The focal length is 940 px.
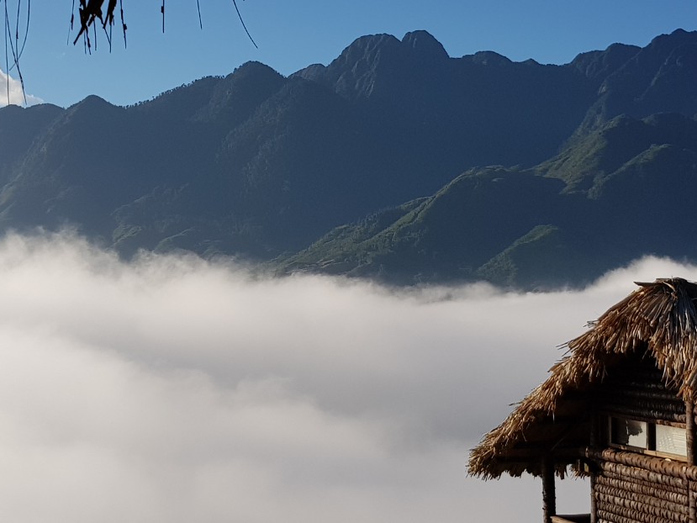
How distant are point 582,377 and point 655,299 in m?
1.54

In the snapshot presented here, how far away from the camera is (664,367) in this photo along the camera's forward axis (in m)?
10.4

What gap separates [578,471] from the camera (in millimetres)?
12753

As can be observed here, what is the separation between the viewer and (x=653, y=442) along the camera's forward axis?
11303 millimetres

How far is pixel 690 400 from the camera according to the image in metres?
10.1

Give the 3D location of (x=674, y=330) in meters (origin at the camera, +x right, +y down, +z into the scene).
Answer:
(3.51, 0.75, 10.08)

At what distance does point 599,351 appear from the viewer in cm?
1121

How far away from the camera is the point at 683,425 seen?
10.7 m

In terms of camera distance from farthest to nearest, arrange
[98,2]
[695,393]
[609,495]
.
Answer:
[609,495] → [695,393] → [98,2]

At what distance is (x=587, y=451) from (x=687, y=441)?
1863 mm

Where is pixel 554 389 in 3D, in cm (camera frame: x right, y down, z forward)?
(255, 159, 1162)

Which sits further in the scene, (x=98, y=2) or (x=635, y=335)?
(x=635, y=335)

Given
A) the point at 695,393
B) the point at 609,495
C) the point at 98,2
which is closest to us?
the point at 98,2

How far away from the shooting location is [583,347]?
36.8ft

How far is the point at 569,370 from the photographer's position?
448 inches

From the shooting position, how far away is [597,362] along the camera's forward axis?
36.8 ft

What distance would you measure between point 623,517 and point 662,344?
2628mm

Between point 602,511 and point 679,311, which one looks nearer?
point 679,311

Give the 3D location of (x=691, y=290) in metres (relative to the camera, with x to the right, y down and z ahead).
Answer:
(3.79, 0.32, 10.37)

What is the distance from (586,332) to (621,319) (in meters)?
0.52

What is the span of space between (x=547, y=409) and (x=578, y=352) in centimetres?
94

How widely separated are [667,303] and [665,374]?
78 cm
